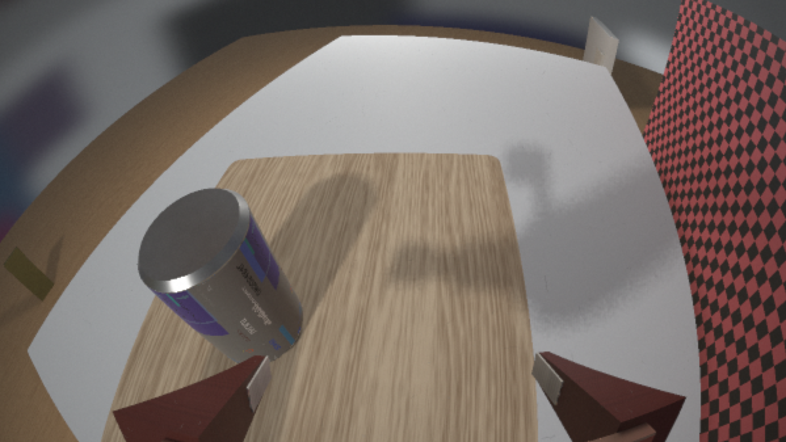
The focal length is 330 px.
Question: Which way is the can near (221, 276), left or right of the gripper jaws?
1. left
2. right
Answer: 1

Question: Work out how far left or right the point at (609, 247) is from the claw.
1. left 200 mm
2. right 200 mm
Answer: 2

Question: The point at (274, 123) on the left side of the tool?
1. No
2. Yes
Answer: 2

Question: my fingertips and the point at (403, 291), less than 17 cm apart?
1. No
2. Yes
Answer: 2

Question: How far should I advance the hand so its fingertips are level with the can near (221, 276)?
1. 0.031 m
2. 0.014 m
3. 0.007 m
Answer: 1

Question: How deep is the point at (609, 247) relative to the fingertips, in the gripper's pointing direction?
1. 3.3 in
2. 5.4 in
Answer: 2

